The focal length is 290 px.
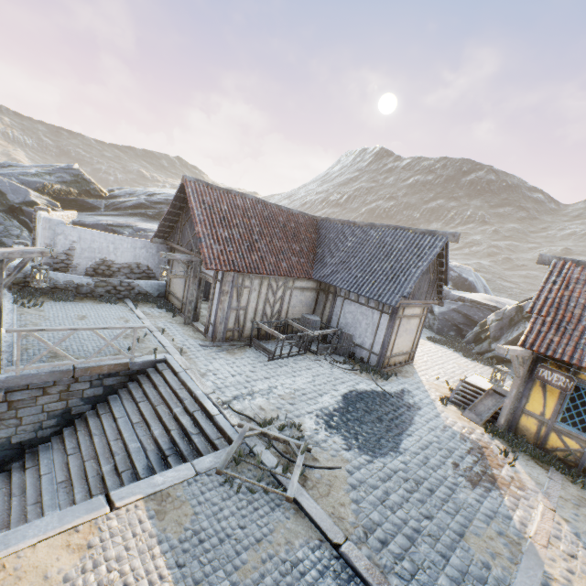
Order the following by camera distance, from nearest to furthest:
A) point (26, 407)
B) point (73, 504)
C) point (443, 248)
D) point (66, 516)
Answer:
1. point (66, 516)
2. point (73, 504)
3. point (26, 407)
4. point (443, 248)

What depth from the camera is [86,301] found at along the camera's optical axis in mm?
12820

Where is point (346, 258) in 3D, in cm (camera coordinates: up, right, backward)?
(159, 248, -1358)

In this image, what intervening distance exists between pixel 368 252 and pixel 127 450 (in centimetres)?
1117

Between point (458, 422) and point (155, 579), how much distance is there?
9.09m

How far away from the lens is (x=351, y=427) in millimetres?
7941

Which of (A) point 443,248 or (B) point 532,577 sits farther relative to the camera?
(A) point 443,248

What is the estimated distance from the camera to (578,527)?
617 centimetres

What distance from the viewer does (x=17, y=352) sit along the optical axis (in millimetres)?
6945

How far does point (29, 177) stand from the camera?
72.6ft

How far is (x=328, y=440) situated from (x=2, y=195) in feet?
78.7

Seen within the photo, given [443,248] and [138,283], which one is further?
[138,283]

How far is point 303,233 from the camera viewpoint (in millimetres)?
15172

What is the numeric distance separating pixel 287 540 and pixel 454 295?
22.4 m

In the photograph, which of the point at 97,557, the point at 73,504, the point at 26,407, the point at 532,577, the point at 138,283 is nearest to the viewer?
the point at 97,557

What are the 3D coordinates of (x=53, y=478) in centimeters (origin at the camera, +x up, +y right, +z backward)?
(-446, -576, -705)

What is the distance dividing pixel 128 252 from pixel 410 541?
49.0 ft

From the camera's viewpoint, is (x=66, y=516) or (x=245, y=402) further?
(x=245, y=402)

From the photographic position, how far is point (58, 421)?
315 inches

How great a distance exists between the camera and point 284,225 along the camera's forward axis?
1434 cm

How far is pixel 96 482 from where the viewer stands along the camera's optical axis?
21.7ft

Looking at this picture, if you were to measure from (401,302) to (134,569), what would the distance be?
34.6 feet

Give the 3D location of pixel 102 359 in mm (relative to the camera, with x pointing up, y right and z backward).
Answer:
(-1860, -5350, -8211)
